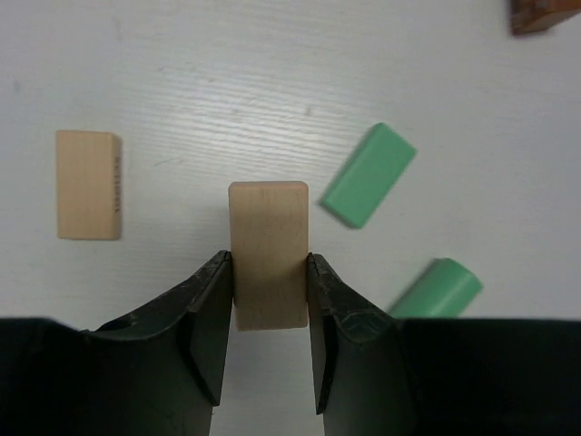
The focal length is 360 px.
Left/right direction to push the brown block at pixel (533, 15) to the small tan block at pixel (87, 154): left.
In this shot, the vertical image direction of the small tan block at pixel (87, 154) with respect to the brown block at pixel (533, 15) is down.
